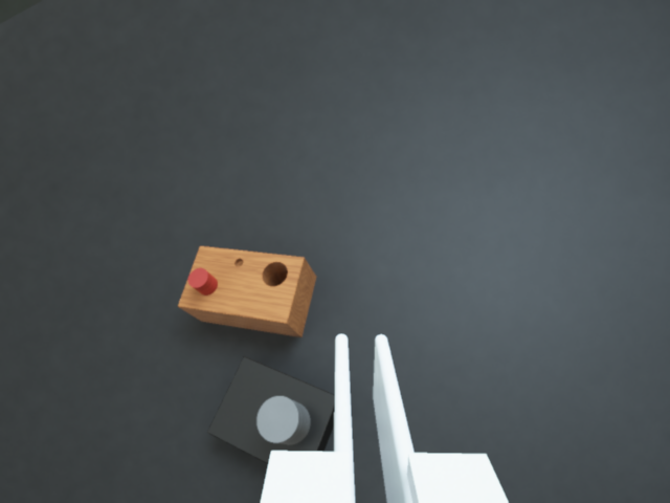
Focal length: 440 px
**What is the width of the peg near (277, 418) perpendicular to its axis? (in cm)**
~2 cm

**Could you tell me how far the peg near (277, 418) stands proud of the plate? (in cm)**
~2 cm

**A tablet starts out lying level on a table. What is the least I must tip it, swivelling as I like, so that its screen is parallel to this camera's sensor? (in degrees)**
~29°

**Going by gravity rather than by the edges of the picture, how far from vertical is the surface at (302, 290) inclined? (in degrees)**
~0°

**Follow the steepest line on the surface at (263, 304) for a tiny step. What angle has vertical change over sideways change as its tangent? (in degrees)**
~0°

